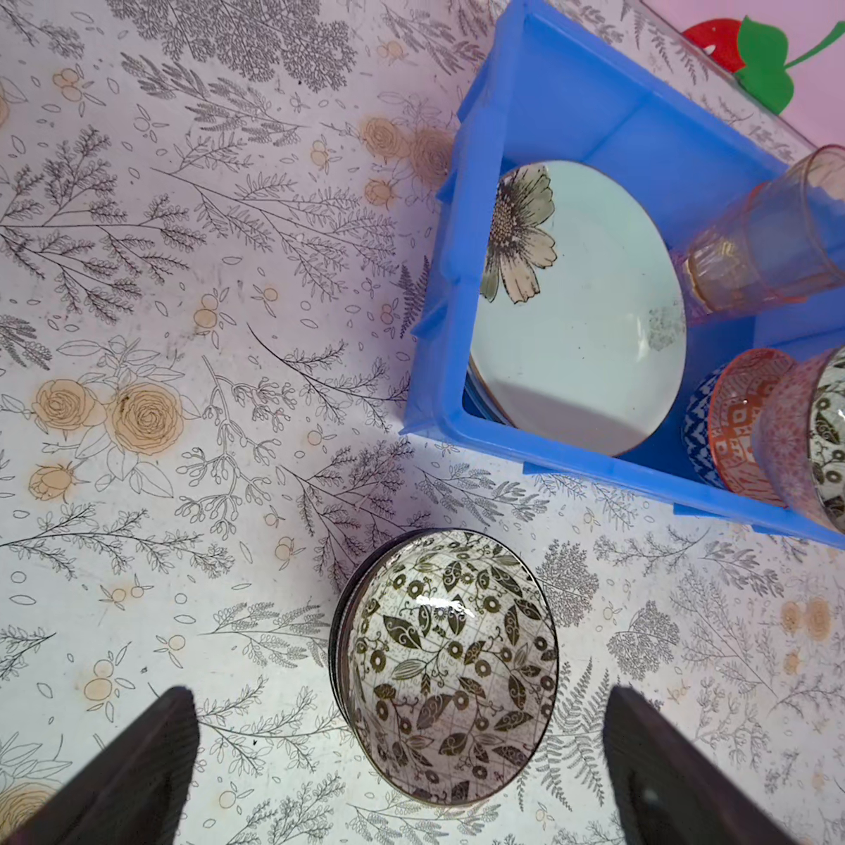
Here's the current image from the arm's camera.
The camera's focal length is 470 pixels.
the black-floral bowl at 443,643 distance along gripper axis (centimeters)	14.1
up-down alignment to the blue plastic bin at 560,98, tool frame (centimeters; count down as positive)	-13.9
remaining stroke from the jaw tips to the blue plastic bin (centimeters)	31.3
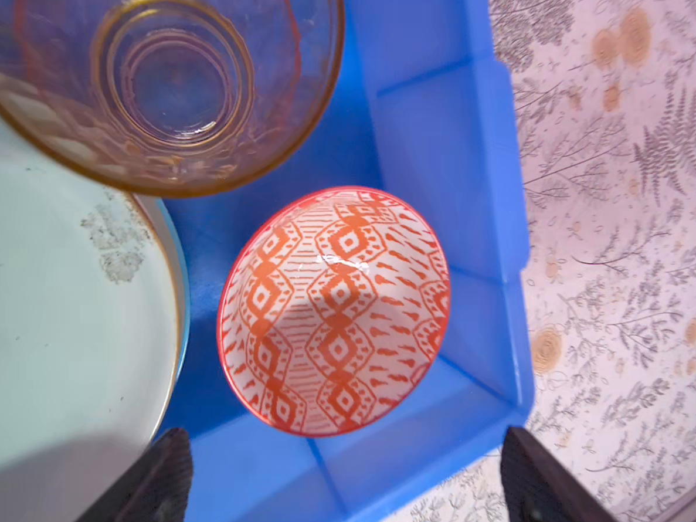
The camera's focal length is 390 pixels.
the orange-patterned bowl at 336,298 distance along gripper axis (centimeters)	12.8
up-down alignment to the blue plastic bin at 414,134, tool frame (centimeters; count down as positive)	-3.3
remaining stroke from the jaw tips to the blue plastic bin (centimeters)	14.8
